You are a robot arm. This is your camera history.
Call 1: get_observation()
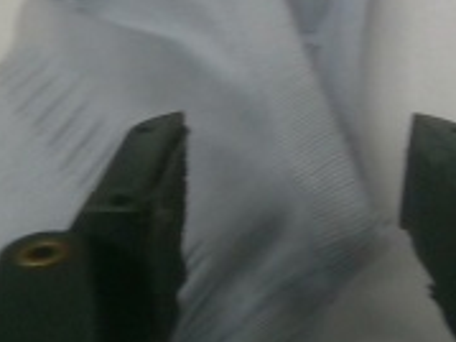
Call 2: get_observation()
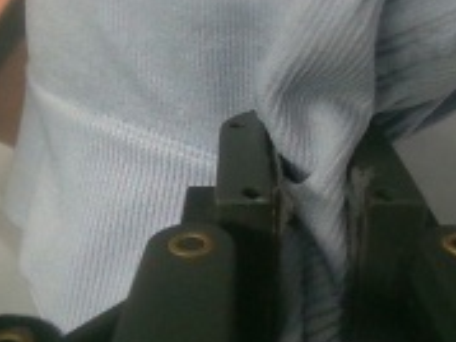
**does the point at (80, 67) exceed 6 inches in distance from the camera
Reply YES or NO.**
NO.

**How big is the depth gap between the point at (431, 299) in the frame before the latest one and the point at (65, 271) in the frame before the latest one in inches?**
I'd say 3.7 inches.

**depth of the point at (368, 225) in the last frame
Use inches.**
It's 3.1 inches away.

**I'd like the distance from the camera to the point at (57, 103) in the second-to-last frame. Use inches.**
Approximately 7.7 inches.

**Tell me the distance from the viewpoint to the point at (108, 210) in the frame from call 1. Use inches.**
2.9 inches, roughly.

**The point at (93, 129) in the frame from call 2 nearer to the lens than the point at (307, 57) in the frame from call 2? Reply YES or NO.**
NO.

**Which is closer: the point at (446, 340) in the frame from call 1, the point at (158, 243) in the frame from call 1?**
The point at (158, 243) in the frame from call 1 is in front.

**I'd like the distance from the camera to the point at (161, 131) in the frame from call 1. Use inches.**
Maybe 3.7 inches.

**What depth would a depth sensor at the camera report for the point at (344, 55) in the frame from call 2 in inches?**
Around 3.3 inches.

